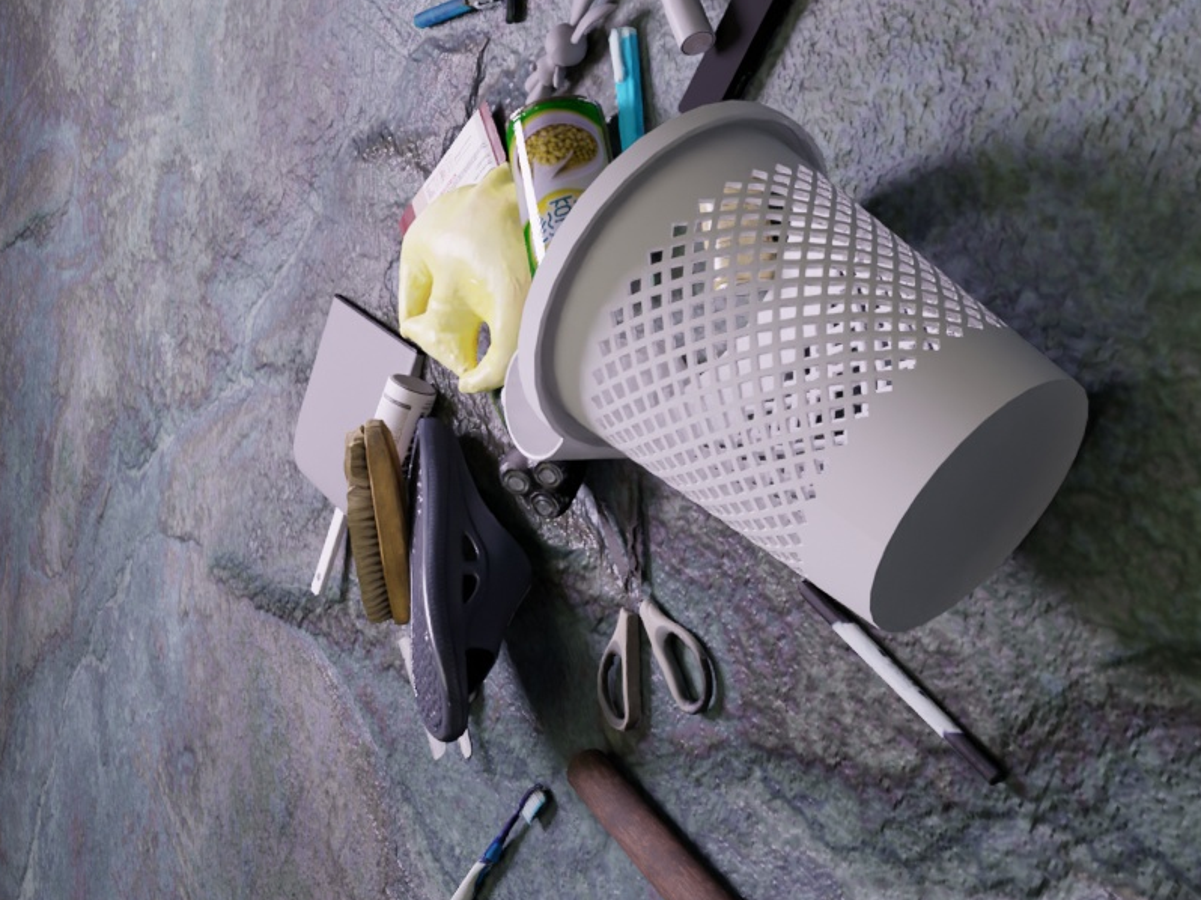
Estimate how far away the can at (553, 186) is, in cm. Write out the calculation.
Edge pixels: (518, 111), (544, 259)
Physical size ≈ 9.7 cm
Size in pixels = √((544 - 518)² + (259 - 111)²) = 150 px
Focal length ≈ 1380 px
Depth = focal length × physical size / size in pixels = 1380 × 9.7 / 150 = 89.2 cm
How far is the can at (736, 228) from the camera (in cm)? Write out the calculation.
Edge pixels: (740, 181), (740, 285)
Physical size ≈ 5.9 cm
Size in pixels = 285 - 181 = 104 px
Depth = focal length × physical size / size in pixels = 1380 × 5.9 / 104 = 78.3 cm
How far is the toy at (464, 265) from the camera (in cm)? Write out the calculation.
Edge pixels: (490, 169), (490, 391)
Physical size ≈ 15.7 cm
Size in pixels = 391 - 169 = 222 px
Depth = focal length × physical size / size in pixels = 1380 × 15.7 / 222 = 97.6 cm
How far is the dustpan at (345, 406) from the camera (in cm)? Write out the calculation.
Edge pixels: (390, 327), (310, 594)
Physical size ≈ 24.5 cm
Size in pixels = √((390 - 310)² + (594 - 327)²) = 279 px
Depth = focal length × physical size / size in pixels = 1380 × 24.5 / 279 = 121.2 cm
